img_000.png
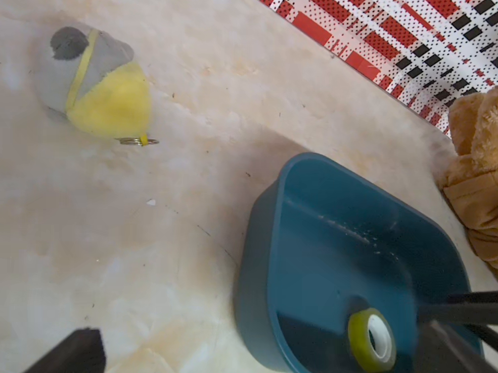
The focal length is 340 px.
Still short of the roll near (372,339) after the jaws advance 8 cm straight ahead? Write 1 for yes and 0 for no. 1
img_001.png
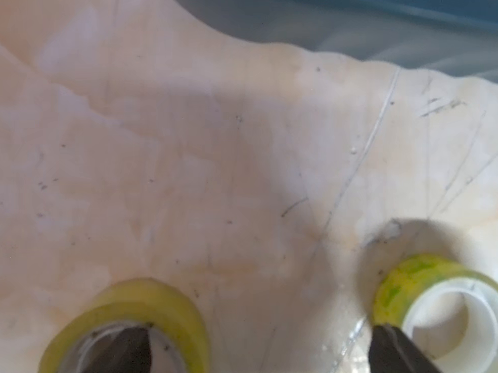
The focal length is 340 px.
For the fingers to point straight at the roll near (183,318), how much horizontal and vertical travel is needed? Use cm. Left 2.2 cm; up 0.4 cm.
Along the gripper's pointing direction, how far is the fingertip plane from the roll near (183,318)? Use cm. 0.5 cm.
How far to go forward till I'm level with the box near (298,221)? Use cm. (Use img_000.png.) 20.9 cm.
